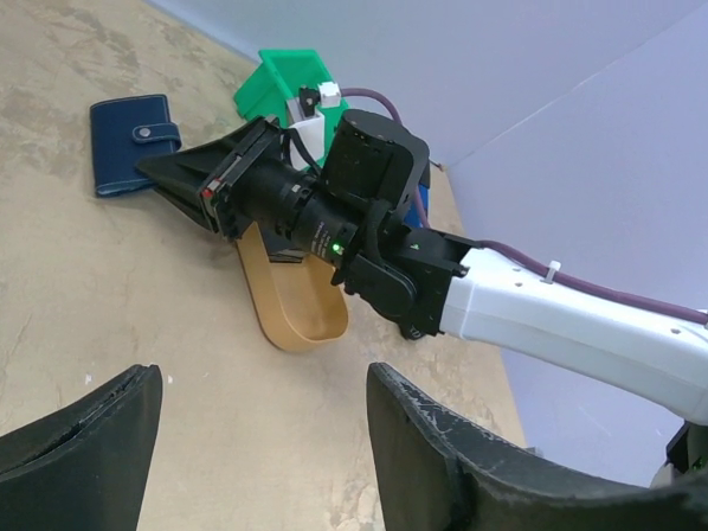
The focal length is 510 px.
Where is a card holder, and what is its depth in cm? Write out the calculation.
Location: (133, 129)
Edge pixels: (91, 150), (180, 140)
Size in the image = sqrt((180 - 91)^2 + (150 - 140)^2) = 90 px
Real size: about 8.1 cm
Distance = focal length * real size / size in the image = 510 * 8.1 / 90 = 45.9 cm
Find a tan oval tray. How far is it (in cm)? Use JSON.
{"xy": [301, 307], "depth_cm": 57.7}
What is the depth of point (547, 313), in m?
0.34
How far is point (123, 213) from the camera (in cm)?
47.7
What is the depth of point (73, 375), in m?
0.39
